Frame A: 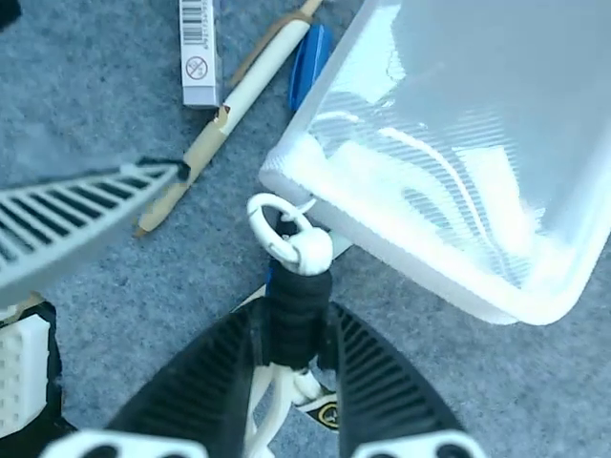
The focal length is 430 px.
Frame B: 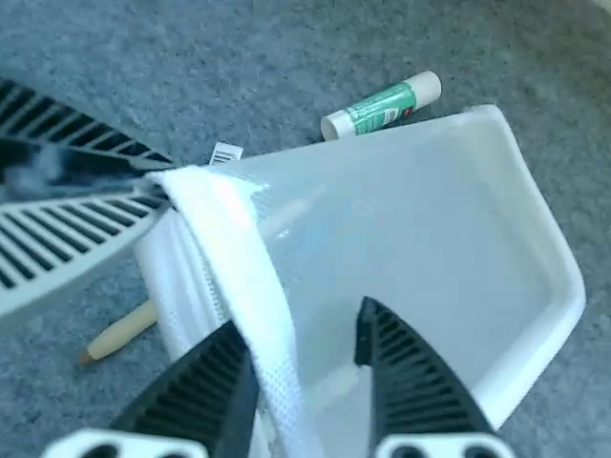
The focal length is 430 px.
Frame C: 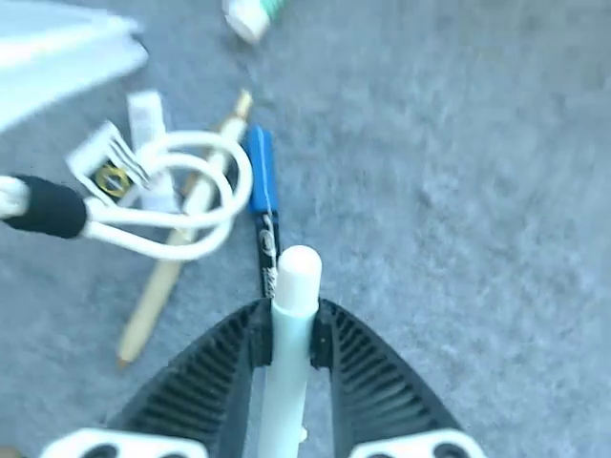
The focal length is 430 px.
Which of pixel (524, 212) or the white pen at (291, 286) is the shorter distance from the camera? The white pen at (291, 286)
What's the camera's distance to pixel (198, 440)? 7.8 cm
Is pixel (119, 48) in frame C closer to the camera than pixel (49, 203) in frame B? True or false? False
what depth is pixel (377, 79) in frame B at 29.4 cm
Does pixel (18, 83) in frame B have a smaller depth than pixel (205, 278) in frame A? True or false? True
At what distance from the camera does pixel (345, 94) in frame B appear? 28.4 cm
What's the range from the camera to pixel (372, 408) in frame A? 8.6 cm
